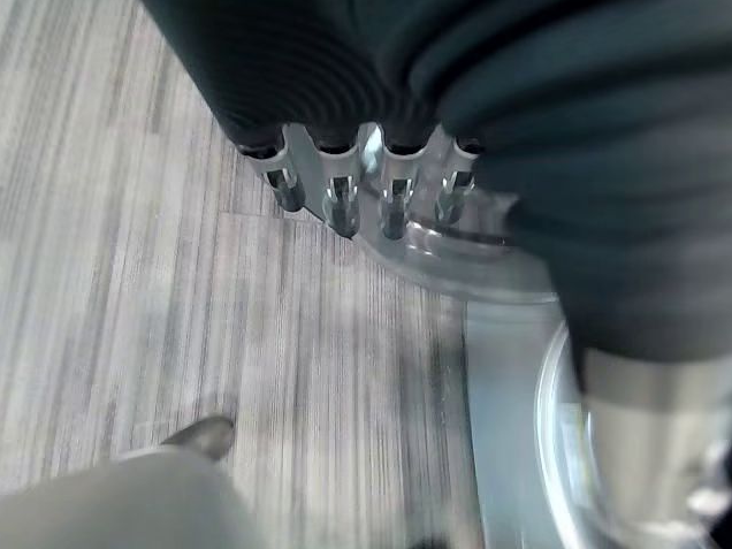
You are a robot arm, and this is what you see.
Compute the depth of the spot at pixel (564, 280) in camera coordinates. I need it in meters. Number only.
0.068
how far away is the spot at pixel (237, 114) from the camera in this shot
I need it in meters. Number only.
0.081
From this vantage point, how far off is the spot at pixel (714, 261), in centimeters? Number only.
5.0
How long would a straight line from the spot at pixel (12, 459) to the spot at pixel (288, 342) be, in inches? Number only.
14.9
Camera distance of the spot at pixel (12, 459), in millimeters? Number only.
461
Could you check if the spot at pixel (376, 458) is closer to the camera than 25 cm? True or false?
false
